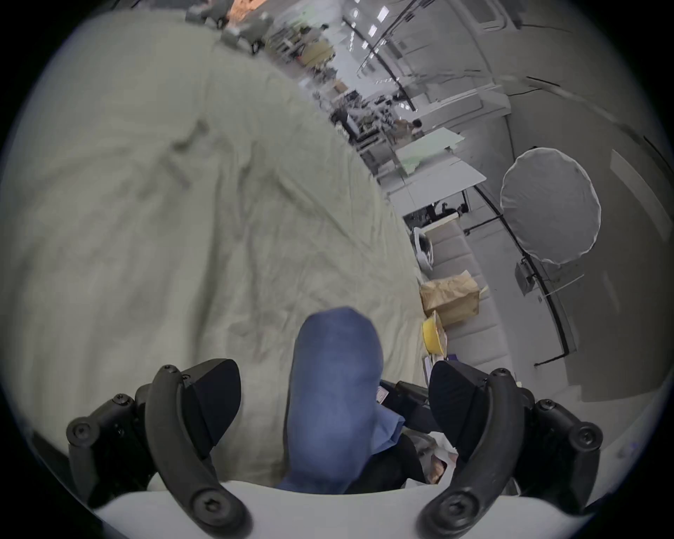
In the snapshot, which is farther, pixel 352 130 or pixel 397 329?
pixel 352 130

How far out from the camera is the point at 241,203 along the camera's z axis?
6.90 inches

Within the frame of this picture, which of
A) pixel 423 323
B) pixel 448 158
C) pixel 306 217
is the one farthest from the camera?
pixel 448 158

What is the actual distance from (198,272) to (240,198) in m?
0.093

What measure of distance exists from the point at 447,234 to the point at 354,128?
10.908 ft

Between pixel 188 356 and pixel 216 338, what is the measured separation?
2.4 cm

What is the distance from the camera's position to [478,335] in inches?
32.32

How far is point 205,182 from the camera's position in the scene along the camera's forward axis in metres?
0.142

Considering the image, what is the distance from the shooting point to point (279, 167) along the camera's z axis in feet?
0.845

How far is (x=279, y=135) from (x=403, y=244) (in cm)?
71.6

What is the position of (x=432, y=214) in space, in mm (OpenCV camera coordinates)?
(2057, -1211, 3874)

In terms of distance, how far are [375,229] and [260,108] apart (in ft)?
1.392

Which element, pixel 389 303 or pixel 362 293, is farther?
pixel 389 303

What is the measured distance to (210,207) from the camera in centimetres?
14.1

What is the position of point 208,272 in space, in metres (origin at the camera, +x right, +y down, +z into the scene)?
(-0.092, 0.002, 0.124)

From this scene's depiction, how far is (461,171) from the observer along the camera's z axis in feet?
8.780

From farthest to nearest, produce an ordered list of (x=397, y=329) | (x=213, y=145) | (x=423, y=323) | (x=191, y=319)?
(x=423, y=323) → (x=397, y=329) → (x=213, y=145) → (x=191, y=319)

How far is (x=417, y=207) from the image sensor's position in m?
2.855

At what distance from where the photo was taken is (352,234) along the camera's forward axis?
0.392 m

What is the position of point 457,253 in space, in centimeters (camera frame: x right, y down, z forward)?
(76.3, -10.5, 111.1)

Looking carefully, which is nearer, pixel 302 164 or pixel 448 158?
pixel 302 164

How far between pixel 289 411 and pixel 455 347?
3.352 feet

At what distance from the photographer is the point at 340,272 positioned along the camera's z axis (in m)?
0.292
